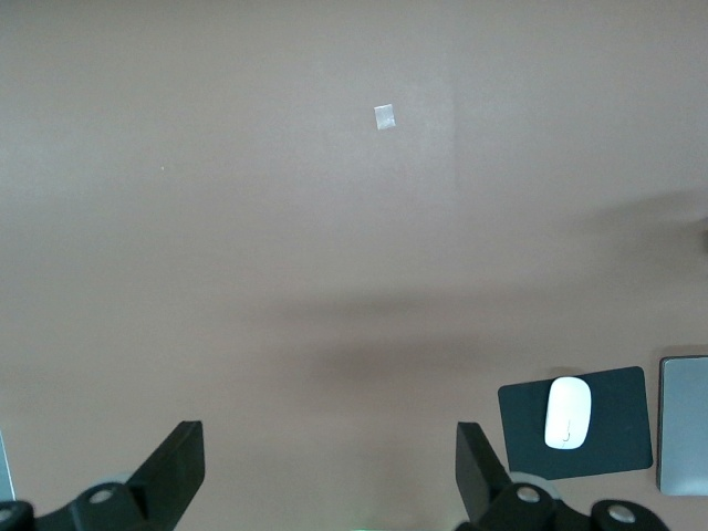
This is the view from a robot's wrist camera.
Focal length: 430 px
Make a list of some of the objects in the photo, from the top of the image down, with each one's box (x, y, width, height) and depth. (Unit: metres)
small white sticker: [375, 104, 21, 27]; 0.581 m
gray laptop: [657, 355, 51, 141]; 0.613 m
black mouse pad: [498, 367, 155, 112]; 0.628 m
white computer mouse: [544, 377, 48, 73]; 0.614 m

